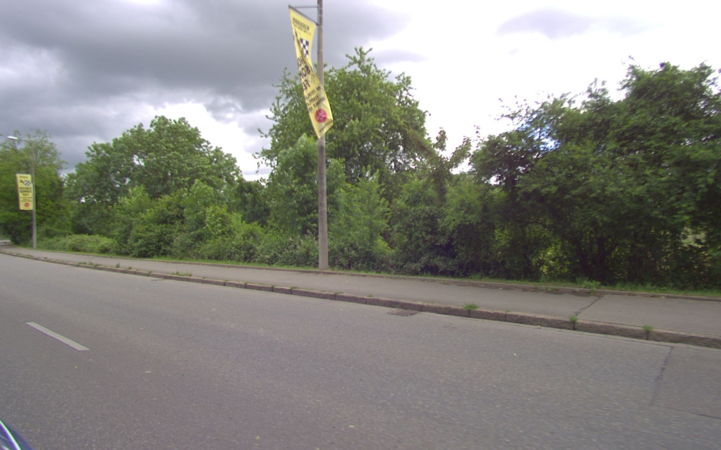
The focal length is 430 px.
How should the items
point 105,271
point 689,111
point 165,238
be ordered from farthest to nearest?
point 165,238 → point 105,271 → point 689,111

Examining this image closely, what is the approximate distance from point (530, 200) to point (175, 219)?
2182cm

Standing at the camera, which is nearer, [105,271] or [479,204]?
[479,204]

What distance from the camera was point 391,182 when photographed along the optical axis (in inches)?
1098

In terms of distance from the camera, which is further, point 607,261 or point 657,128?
point 607,261

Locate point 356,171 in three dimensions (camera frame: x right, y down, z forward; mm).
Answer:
(-243, -3218, 26454)

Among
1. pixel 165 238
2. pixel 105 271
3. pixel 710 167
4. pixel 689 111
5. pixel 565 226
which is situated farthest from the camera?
pixel 165 238

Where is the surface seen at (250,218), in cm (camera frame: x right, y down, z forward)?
(-809, -45, 3140)

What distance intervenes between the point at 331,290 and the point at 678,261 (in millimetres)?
7439

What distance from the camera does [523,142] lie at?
897 centimetres

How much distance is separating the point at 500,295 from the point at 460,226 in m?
2.67

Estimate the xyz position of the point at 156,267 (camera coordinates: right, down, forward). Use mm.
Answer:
(-8813, 1806, 18392)

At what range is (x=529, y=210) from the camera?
1015 centimetres

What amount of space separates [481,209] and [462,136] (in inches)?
97.8

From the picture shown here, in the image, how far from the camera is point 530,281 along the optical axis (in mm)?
10222

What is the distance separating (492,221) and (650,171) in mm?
3235

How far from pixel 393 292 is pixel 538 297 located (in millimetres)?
2924

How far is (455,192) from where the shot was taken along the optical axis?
13.4 meters

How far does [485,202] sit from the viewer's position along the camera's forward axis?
10.3 meters

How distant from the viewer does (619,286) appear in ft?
28.7

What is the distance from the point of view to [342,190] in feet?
60.2

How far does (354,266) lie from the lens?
14.7 m
